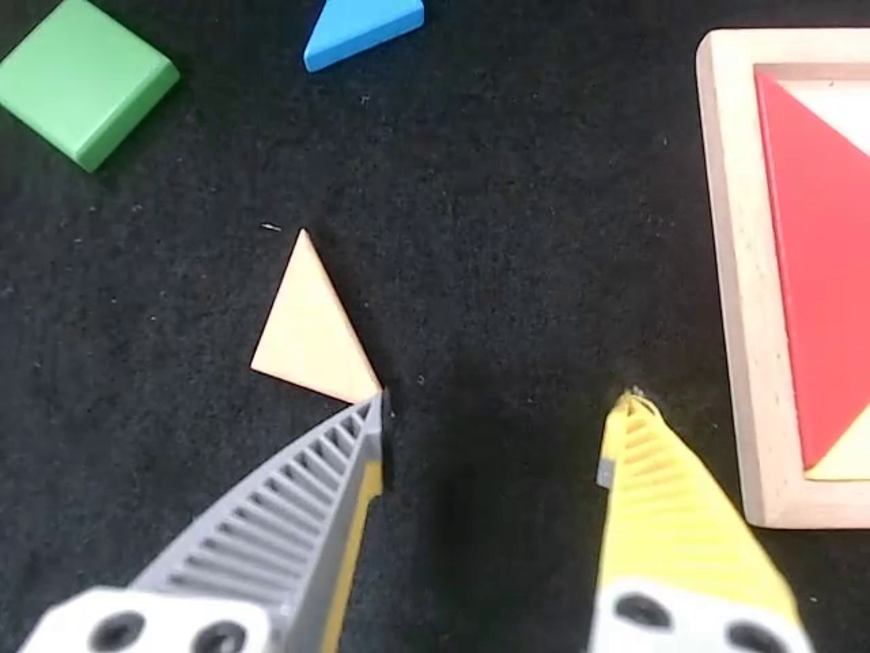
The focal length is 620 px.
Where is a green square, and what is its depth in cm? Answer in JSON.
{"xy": [83, 78], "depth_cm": 15.5}
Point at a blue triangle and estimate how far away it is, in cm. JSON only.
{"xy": [351, 26], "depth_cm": 16.0}
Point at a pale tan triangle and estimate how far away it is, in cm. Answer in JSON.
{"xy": [309, 347], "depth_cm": 14.1}
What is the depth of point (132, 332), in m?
0.151
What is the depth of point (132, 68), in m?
0.156
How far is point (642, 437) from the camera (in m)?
0.112
